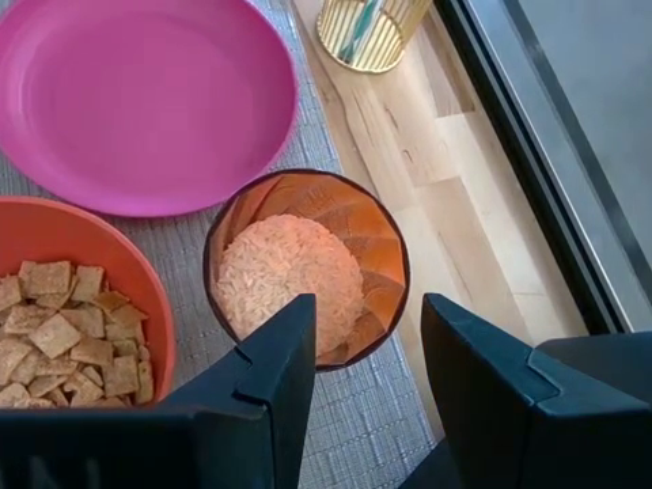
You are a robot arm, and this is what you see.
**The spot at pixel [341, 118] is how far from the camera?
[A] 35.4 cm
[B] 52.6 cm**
A

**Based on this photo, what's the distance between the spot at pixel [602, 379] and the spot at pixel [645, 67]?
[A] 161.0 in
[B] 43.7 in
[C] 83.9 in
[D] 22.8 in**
C

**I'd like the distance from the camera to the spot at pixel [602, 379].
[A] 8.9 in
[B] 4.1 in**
A

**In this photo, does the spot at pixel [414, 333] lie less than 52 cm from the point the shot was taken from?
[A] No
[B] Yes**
B

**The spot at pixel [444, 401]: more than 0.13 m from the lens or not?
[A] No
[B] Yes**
A

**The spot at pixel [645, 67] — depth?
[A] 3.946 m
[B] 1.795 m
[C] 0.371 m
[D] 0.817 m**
B

